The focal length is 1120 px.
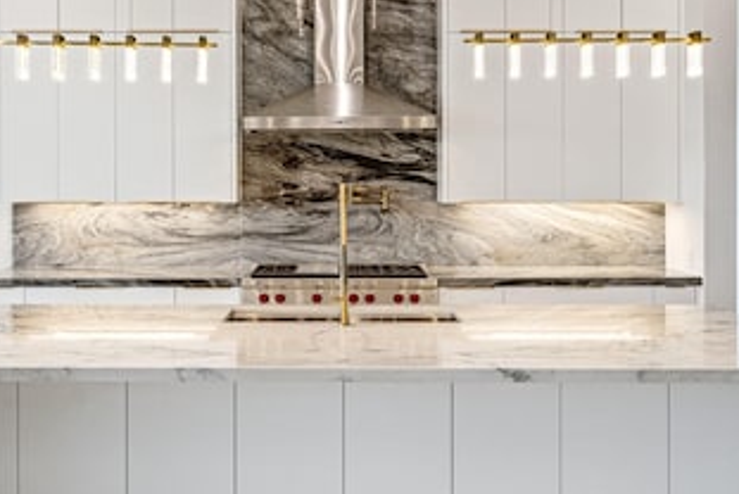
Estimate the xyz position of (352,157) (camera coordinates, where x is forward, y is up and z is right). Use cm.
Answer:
(632, 50, -9)

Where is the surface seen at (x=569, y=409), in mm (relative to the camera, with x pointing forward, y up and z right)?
(3629, -511, 630)

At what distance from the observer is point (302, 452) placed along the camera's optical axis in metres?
3.62

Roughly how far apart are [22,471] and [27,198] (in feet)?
8.56

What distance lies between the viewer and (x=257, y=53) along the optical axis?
619cm

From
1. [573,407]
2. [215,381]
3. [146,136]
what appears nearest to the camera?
[215,381]

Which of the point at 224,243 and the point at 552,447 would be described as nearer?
the point at 552,447

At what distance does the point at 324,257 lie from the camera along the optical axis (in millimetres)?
6350

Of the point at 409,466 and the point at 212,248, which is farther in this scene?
the point at 212,248

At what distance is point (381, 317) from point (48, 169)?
2.48m

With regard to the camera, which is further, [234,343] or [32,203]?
[32,203]

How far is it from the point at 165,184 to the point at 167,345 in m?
2.68

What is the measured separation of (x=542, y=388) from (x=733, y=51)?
2.76m

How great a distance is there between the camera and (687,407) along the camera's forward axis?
3.63m

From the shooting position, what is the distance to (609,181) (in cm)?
596

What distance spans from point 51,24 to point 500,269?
2.76 meters

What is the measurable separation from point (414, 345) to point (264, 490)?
70cm

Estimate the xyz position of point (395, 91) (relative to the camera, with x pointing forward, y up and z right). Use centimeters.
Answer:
(623, 87, 15)

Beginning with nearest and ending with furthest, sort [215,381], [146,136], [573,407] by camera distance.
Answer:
[215,381]
[573,407]
[146,136]

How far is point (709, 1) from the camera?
5571 millimetres

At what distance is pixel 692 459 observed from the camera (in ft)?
11.9

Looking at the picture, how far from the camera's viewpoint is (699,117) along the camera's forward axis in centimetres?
568

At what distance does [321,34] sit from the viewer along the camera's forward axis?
5904 mm
